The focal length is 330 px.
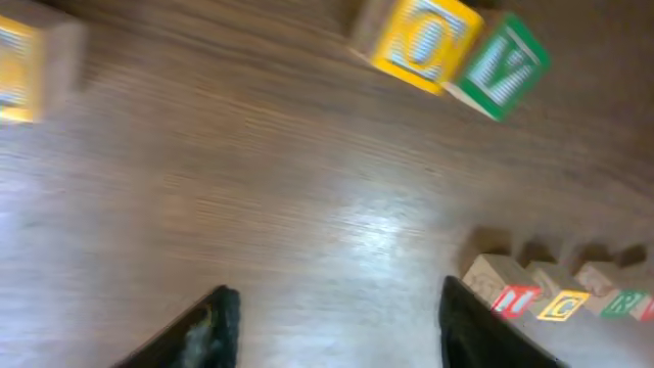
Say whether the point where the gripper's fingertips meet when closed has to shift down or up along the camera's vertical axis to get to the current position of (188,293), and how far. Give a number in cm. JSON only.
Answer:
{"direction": "down", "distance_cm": 3.0}

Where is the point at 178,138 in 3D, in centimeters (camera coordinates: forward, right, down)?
(14.5, -6.5, -2.0)

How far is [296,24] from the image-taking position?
0.131 meters

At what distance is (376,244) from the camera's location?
0.671 feet

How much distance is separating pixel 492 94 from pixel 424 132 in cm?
4.3

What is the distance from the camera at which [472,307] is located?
0.077m

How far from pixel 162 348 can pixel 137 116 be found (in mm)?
107

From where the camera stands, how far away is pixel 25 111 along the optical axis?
100 mm

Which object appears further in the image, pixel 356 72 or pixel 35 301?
pixel 35 301

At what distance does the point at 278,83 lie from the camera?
14.2 centimetres

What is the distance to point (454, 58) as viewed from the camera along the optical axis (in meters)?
0.120

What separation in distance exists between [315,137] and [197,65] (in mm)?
59

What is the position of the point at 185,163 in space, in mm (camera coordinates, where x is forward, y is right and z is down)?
(152, -65, -10)

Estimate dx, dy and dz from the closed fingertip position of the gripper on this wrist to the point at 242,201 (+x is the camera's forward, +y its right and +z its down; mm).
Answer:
(74, -42, -25)

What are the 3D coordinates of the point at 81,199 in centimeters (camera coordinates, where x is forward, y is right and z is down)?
(15.0, -11.2, 0.7)

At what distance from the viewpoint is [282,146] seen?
0.158 m

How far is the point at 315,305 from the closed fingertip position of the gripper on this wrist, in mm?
135

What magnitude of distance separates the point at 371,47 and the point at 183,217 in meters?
0.120

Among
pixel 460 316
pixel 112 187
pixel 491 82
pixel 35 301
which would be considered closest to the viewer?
pixel 460 316

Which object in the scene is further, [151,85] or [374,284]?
[374,284]

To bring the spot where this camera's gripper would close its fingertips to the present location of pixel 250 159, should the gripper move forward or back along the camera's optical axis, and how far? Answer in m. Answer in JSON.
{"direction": "forward", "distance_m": 0.063}

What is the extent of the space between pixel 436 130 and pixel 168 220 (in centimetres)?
14.4

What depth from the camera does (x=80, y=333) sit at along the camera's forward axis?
0.193m

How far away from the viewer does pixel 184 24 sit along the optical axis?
123mm

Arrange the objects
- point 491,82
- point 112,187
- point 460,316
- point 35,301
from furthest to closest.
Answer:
point 35,301 > point 112,187 > point 491,82 > point 460,316

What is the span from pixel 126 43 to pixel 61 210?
8.4cm

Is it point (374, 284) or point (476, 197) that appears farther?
point (374, 284)
